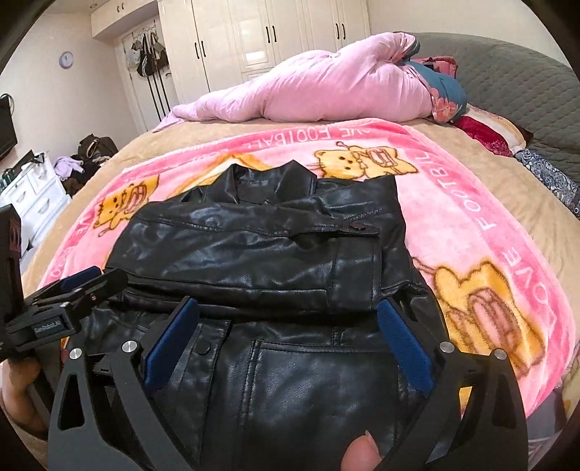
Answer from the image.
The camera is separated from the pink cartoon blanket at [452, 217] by 281 mm.
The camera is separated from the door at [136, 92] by 2145 mm.
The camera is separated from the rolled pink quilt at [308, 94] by 652 mm.
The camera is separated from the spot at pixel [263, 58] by 1861 mm.
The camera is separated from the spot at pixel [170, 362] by 73 mm.
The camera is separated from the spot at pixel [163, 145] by 861 mm.
